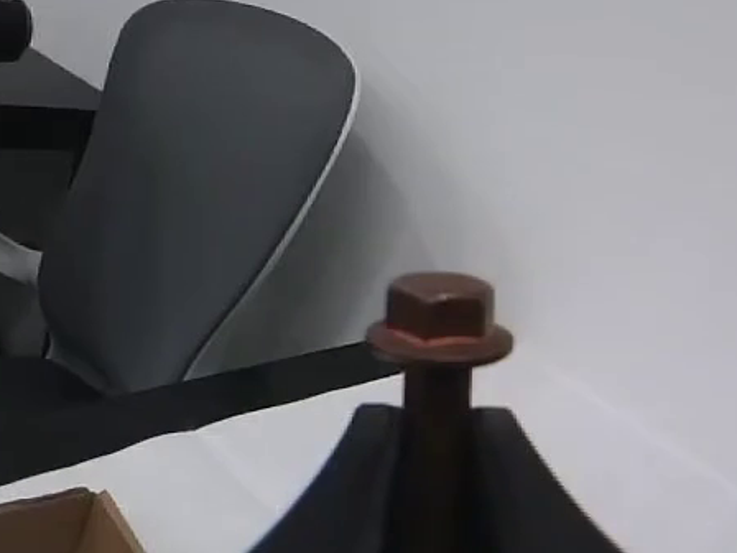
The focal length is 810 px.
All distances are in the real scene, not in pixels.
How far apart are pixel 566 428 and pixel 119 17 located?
3.161 ft

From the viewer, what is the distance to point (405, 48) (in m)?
0.886

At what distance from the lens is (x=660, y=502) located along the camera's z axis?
2.098 feet

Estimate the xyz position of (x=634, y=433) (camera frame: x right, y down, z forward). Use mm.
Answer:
(242, 143, 734)

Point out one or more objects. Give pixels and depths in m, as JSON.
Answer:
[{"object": "bolt", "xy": [440, 367], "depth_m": 0.101}]

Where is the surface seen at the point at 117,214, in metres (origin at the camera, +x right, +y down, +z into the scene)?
(-0.302, -0.075, 1.007)

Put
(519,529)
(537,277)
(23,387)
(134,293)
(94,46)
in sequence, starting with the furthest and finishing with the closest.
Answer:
(94,46)
(23,387)
(134,293)
(537,277)
(519,529)

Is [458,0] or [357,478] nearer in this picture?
[357,478]

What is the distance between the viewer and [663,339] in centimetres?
73.0

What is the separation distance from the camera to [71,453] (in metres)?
0.546

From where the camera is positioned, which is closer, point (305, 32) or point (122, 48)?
point (305, 32)

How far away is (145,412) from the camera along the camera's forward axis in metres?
0.604

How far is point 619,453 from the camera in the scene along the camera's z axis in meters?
0.695

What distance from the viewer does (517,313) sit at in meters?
0.846

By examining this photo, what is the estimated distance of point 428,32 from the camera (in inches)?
33.77

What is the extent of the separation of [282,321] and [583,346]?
45.7 cm

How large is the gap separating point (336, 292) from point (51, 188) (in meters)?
0.540

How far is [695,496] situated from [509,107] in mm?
399
